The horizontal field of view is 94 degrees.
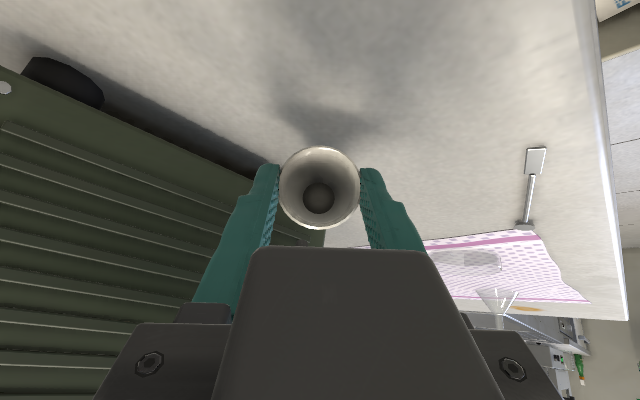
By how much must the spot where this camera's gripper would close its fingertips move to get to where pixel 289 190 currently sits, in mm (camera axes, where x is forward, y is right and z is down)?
(7, -18, 6)

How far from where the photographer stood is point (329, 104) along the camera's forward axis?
0.568 ft

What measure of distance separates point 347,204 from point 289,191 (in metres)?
0.035

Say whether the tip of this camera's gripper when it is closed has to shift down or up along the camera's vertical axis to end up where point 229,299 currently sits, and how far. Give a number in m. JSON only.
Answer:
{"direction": "down", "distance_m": 0.038}

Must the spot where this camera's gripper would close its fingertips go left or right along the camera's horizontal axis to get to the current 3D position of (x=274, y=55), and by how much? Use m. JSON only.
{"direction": "left", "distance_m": 0.022}

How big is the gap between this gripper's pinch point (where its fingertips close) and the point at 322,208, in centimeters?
3.1

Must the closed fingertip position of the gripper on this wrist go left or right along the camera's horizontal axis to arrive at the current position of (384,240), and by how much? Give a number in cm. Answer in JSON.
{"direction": "right", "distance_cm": 2.4}

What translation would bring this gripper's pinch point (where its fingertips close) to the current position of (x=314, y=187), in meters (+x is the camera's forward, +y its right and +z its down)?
(0.028, -0.003, 0.003)

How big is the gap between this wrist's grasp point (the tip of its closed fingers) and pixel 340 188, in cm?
2.3

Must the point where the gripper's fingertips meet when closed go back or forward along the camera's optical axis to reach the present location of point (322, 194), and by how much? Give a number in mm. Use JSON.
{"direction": "forward", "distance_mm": 28}

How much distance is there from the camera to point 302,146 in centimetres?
21.7

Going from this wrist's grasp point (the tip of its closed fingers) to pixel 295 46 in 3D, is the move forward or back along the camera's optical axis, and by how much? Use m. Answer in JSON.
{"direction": "back", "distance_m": 0.028}

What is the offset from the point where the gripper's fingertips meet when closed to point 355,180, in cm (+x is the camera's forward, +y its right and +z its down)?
(-0.5, 2.0, 0.1)

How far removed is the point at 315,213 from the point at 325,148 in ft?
0.161

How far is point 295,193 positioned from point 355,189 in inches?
1.59

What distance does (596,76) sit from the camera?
0.443 feet

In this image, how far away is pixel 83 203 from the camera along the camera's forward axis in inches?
6.12

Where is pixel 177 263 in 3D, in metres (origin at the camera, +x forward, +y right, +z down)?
(0.179, -0.086, 0.038)

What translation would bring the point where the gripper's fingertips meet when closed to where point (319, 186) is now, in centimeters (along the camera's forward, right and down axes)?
(2.8, 0.0, 0.3)

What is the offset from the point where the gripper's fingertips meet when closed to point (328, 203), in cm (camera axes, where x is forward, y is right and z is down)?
(2.7, 0.6, 1.4)
